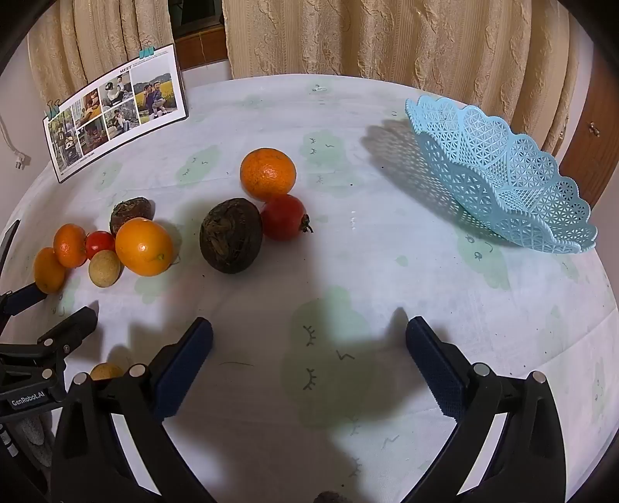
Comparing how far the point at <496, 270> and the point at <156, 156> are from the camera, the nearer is the point at <496, 270>.
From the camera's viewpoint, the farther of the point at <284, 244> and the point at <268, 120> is the point at <268, 120>.
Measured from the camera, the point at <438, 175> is 15 cm away.
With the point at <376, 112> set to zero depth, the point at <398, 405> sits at -19 cm.
